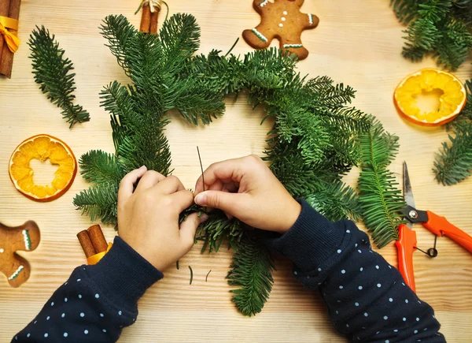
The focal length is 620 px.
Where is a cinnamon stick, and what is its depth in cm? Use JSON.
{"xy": [97, 238], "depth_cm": 56.0}
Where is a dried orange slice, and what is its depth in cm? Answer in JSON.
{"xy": [433, 88], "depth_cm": 62.3}
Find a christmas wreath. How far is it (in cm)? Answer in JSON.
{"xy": [289, 151], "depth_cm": 57.0}
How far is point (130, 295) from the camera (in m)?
0.525
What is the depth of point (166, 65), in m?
0.571
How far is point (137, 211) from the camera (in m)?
0.528
